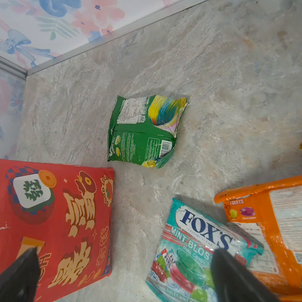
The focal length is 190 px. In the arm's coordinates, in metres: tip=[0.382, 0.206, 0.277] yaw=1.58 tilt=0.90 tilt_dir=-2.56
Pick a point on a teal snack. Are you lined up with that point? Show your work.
Teal snack: pixel (197, 251)
Going straight down, the gripper lands at: (213, 221)
Error right in the image ≈ -0.024 m
Error up in the image ≈ -0.039 m
Image right, in the arm's axes = (cos(yaw), sin(yaw)) = (cos(1.58), sin(1.58)) = (-0.009, 1.000)
Image up, in the arm's axes = (-sin(yaw), cos(yaw)) = (-1.000, -0.009)
Move = error right * image right + error up * image up = -0.024 * (-0.009, 1.000) + (-0.039) * (-1.000, -0.009) = (0.039, -0.024) m
New position = tip + move = (0.382, 0.206) + (0.039, -0.024) = (0.421, 0.182) m
Length of the move = sqrt(0.039^2 + (-0.024)^2) = 0.046 m
Lined up (within 0.02 m)? 0.046 >= 0.02, so no
